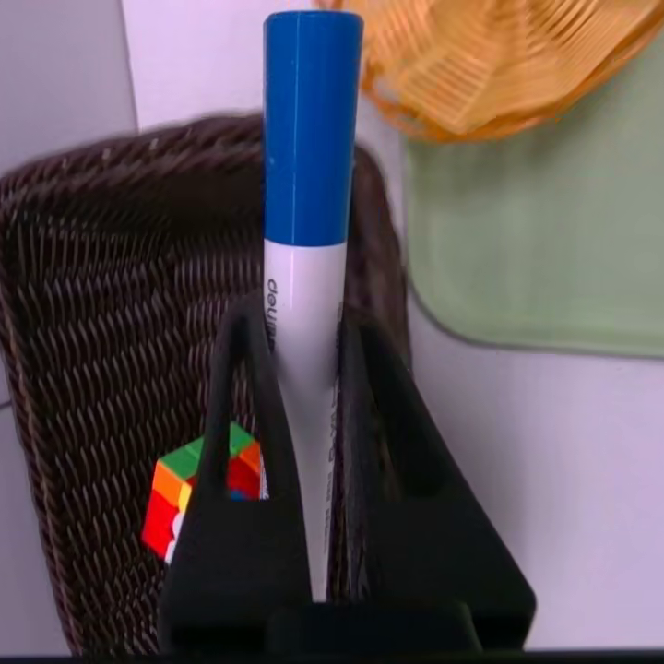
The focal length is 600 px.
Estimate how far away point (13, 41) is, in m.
0.276
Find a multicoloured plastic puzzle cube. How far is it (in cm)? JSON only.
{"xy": [175, 468], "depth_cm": 28.8}
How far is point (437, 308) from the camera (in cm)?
25.0
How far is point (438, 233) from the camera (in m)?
0.247
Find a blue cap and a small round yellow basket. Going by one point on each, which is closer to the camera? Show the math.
Blue cap: at (311, 38), depth ~ 9.5 cm
Small round yellow basket: at (479, 65), depth ~ 20.3 cm
Depths: 9.5 < 20.3
Answer: blue cap
